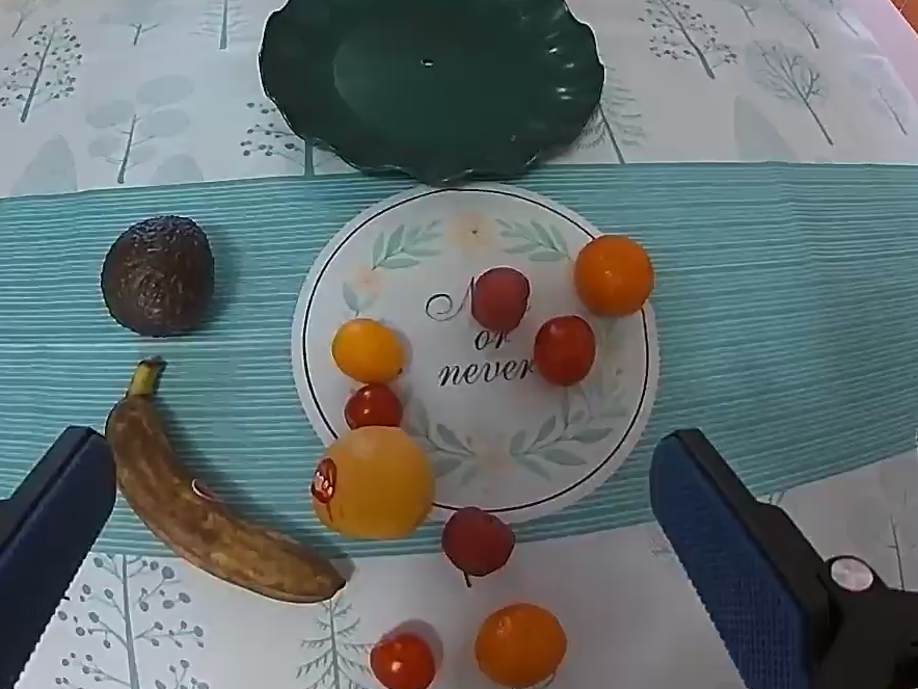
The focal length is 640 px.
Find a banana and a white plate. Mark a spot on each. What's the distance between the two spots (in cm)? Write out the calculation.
Banana: at (209, 511), depth: about 26.6 cm
White plate: at (471, 349), depth: about 34.1 cm
Gap in the image plane: about 14.3 cm
Depth gap = 34.1 - 26.6 = 7.5 cm
Distance = sqrt(gap in the image plane^2 + depth gap^2) = sqrt(14.3^2 + 7.5^2) = 16.1 cm
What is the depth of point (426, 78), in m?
0.439
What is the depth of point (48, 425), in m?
0.315
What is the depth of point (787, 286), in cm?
35.7
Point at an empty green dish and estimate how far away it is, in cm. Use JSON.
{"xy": [432, 68], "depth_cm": 44.6}
